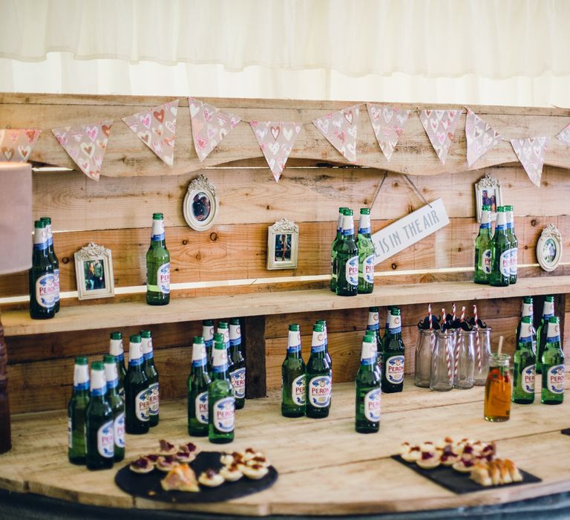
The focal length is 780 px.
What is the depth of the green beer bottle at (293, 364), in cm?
244.1
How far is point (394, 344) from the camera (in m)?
2.72
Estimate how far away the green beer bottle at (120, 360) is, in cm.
219.1
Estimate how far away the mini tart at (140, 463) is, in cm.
198.2
